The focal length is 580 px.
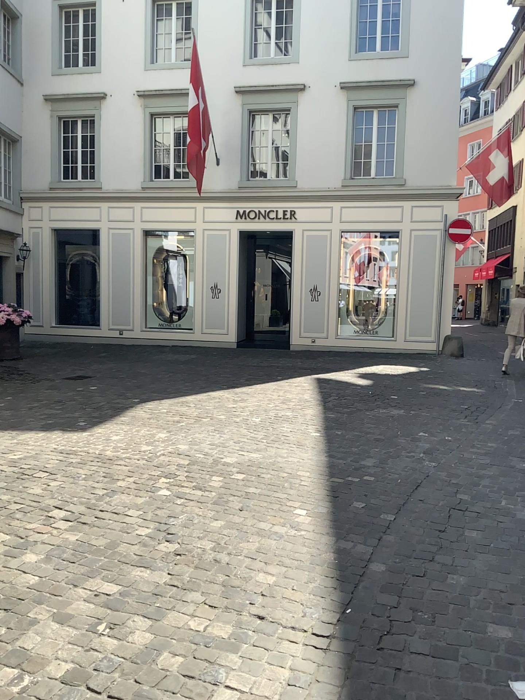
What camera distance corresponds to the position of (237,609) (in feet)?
8.48

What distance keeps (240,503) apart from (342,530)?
704mm

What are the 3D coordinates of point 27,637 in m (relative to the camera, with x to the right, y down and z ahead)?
(-0.95, 1.16, 2.34)

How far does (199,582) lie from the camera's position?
9.18 feet

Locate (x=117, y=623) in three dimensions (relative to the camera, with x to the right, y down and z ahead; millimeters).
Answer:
(-613, 1157, 2451)

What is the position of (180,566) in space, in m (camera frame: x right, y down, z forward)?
(-0.42, 1.10, 2.95)

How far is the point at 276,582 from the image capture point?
2.83 meters

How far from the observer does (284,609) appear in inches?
103

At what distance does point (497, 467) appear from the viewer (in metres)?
4.73

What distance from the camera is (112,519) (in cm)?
346

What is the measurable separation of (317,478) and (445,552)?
1.28m

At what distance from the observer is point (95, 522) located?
3416 millimetres

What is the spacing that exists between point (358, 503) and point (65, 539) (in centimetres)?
185

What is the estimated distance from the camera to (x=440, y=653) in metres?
2.31

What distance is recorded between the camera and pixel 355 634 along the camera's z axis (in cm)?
244
